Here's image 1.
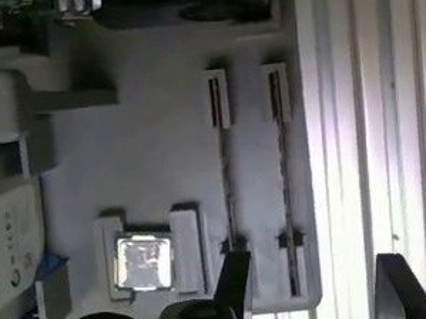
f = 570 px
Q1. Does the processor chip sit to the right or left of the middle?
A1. left

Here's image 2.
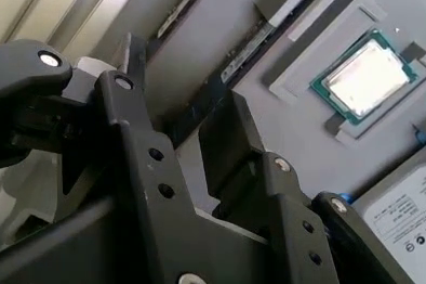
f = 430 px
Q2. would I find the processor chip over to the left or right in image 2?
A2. right

